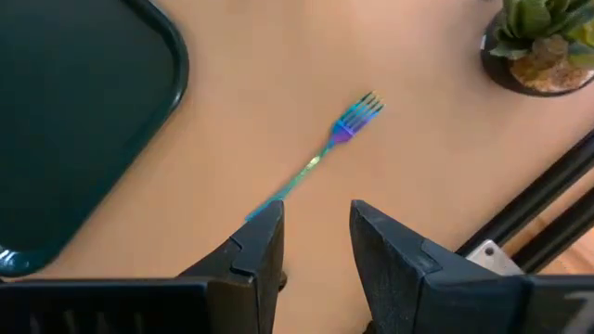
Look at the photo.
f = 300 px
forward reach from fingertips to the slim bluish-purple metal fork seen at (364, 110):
24.1 centimetres
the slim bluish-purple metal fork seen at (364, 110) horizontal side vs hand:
Right
